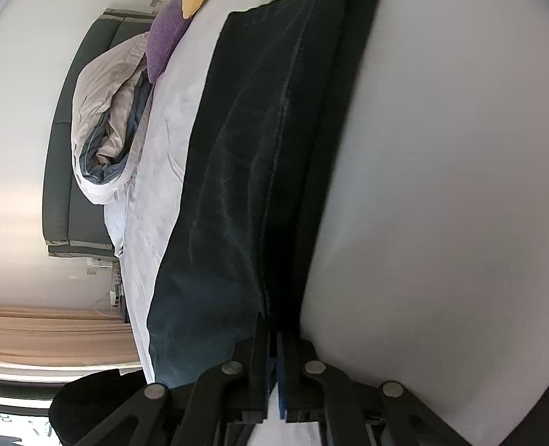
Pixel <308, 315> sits twelve centimetres from the camera.
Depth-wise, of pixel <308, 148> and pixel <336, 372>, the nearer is pixel <336, 372>.
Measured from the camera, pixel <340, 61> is eleven centimetres away.
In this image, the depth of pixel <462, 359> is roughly six centimetres.
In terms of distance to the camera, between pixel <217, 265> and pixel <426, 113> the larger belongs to pixel <217, 265>.
